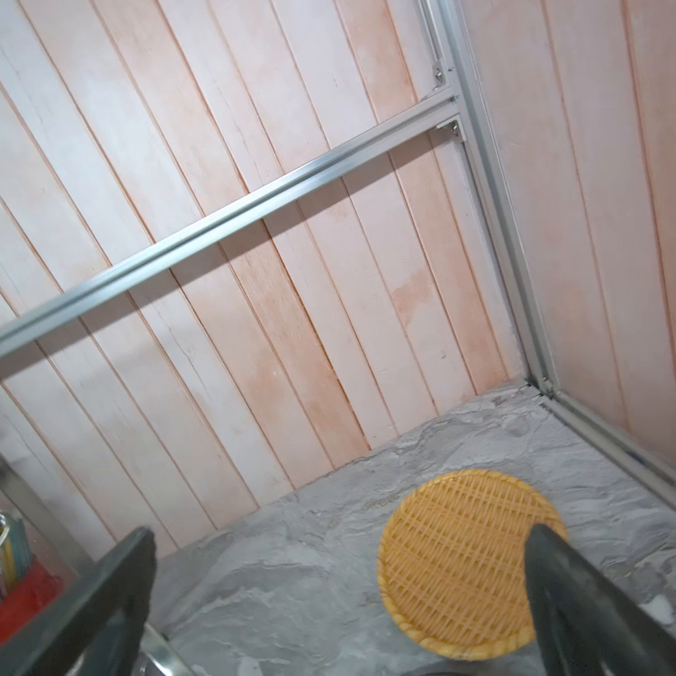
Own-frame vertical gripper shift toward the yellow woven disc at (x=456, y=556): Down
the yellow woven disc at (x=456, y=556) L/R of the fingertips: Right
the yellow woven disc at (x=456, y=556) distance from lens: 36.8 centimetres
